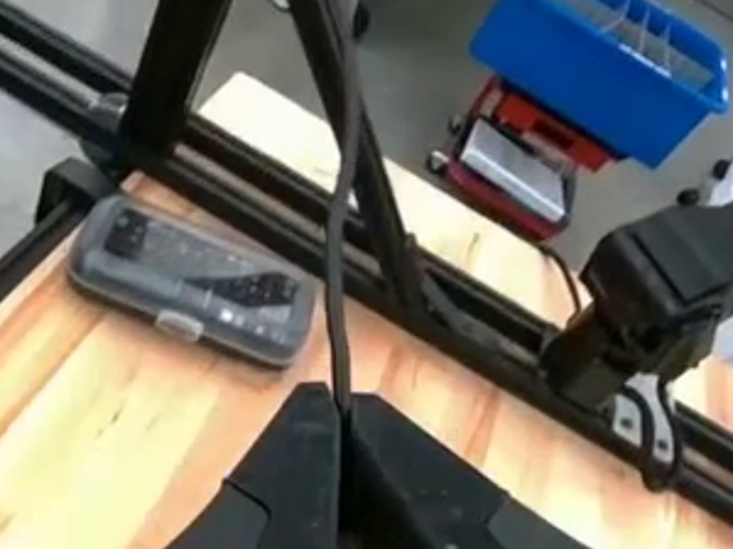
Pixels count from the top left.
(1) Using depth, how far is the spot at column 626, row 420 from the spot at column 562, row 25 (inches)? Round it. Spell it out.
Solution: Fifty-six inches.
(2) Using depth, how far is the spot at column 528, row 471 from the spot at column 219, row 6 (inches)? Round it. Spell it out.
Solution: Fourteen inches.
(3) Using depth, how far is the spot at column 270, row 275 from the spot at column 118, row 50 (inches)? Round it. Spell it out.
Solution: Sixty-two inches.
(4) What distance is the spot at column 626, row 420 from the camera at (inches)? Round it. Spell it out.
Solution: Twenty-four inches.
(5) Has the spot at column 270, row 275 got more than 13 inches of space between it and the camera?
Solution: Yes.
